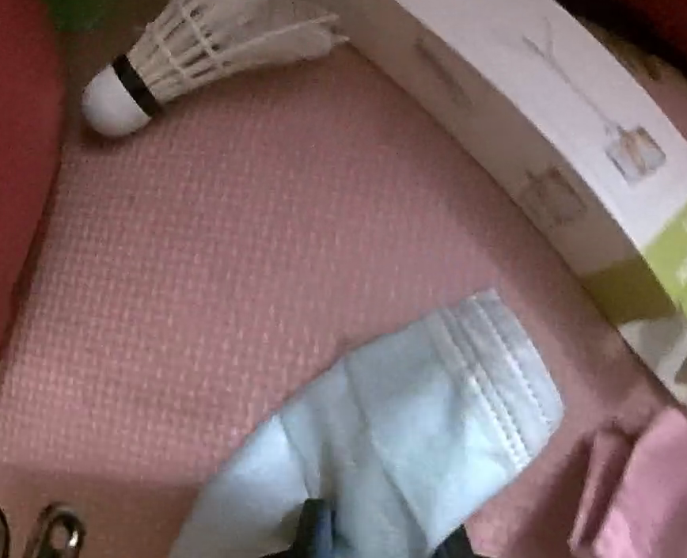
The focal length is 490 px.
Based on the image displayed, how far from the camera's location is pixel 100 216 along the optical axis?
0.144 metres

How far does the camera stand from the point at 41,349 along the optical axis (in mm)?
133

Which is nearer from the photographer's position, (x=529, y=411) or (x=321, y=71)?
(x=529, y=411)

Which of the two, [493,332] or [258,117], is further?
[258,117]

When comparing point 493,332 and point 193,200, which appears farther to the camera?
point 193,200

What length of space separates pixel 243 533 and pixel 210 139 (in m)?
0.120

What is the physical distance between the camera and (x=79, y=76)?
15.8 cm

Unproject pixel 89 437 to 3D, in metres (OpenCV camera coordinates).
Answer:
(-0.078, 0.044, 0.127)

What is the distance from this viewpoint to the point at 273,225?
14.7 cm

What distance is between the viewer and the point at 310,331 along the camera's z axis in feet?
0.458

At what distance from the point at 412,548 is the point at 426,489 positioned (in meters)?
0.014

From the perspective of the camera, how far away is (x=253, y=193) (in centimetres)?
14.9

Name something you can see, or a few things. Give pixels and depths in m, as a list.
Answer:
- pink foam mat [206, 264]: 0.142 m

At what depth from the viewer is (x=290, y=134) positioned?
0.154 metres

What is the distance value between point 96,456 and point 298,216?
0.095m

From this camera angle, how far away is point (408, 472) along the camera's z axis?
104 millimetres

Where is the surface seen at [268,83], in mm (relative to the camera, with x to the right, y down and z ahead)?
(-26, -69, 159)

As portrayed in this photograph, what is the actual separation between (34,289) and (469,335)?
0.137 m
